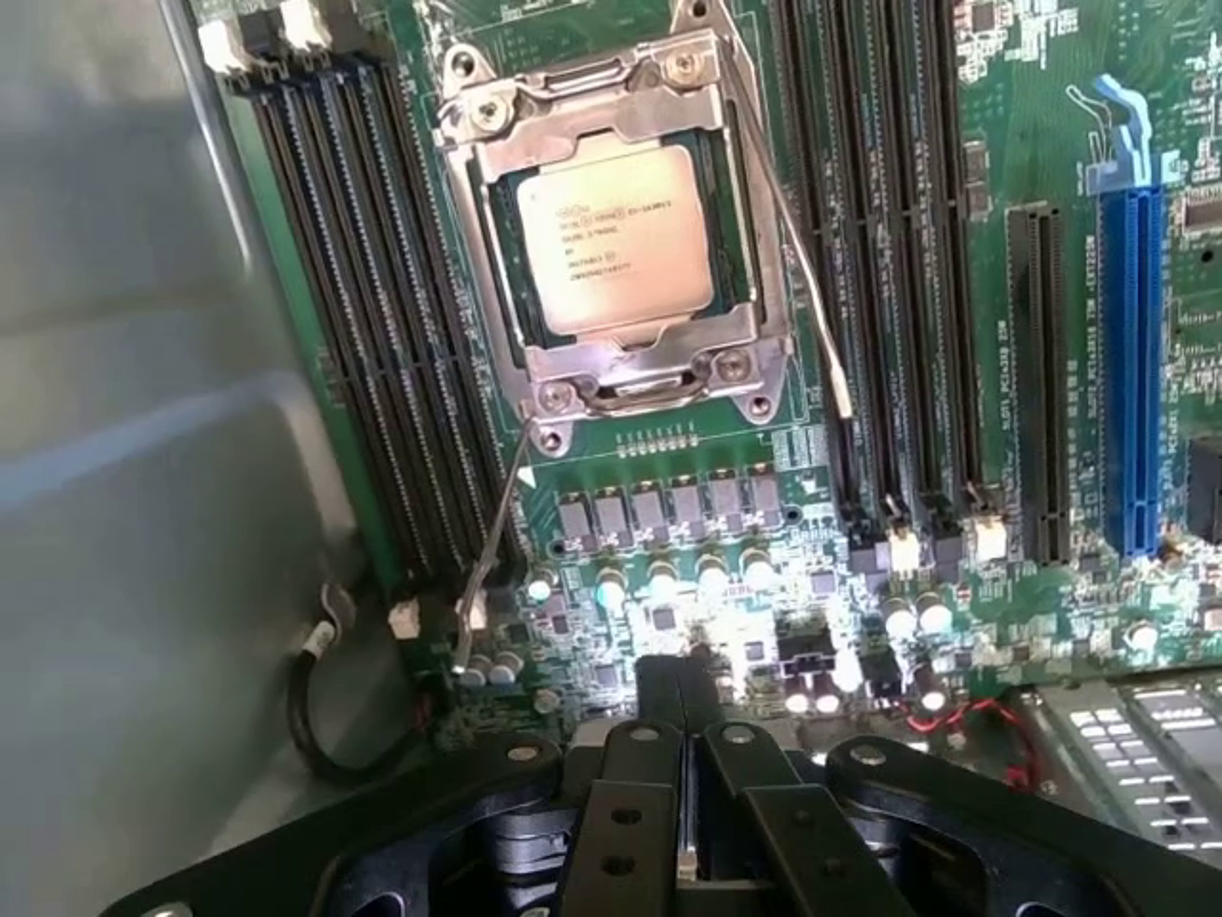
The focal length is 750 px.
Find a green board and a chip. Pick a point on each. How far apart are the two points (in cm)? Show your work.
Green board: at (632, 451), depth ≈ 20.2 cm
Chip: at (617, 235), depth ≈ 17.7 cm
Gap in the image plane ≈ 5.1 cm
Depth gap = 20.2 - 17.7 = 2.5 cm
Total distance = sqrt(gap in the image plane^2 + depth gap^2) = sqrt(5.1^2 + 2.5^2) = 5.7 cm
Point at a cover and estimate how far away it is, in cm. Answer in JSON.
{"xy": [640, 373], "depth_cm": 18.8}
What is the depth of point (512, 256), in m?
0.188
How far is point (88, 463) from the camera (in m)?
0.136
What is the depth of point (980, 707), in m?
0.212
